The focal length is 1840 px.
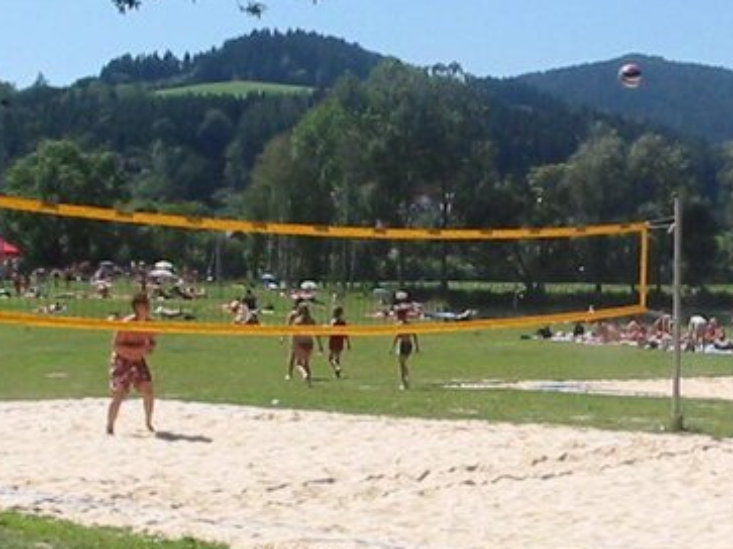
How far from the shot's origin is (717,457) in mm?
14238

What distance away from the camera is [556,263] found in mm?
67597

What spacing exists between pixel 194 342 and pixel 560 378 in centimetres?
1305

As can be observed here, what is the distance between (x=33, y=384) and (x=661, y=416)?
932cm

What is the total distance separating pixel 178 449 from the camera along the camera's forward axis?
600 inches

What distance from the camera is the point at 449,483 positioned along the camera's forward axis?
12790 mm

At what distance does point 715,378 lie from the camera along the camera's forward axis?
2739 centimetres

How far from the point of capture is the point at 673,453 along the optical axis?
47.6ft

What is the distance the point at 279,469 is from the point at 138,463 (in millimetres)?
1187

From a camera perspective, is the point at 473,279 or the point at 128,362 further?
the point at 473,279

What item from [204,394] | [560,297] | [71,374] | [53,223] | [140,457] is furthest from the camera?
[560,297]

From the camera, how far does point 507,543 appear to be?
33.1 ft

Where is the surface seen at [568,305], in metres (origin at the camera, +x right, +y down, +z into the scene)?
(6.48, 1.01, 59.01)

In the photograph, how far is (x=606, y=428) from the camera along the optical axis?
54.2 ft

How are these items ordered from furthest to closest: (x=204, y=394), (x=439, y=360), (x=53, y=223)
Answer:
(x=53, y=223), (x=439, y=360), (x=204, y=394)

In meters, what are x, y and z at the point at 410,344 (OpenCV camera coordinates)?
(0.60, 0.94, 24.92)

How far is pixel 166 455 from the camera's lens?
48.5ft

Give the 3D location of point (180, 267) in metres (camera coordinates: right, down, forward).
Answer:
(-3.92, -0.15, 39.91)

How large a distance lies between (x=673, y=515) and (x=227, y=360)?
2021cm

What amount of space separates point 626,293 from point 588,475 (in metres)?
50.8

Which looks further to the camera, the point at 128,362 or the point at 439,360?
the point at 439,360

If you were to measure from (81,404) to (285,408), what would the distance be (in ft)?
7.06

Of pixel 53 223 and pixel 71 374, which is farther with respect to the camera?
pixel 53 223
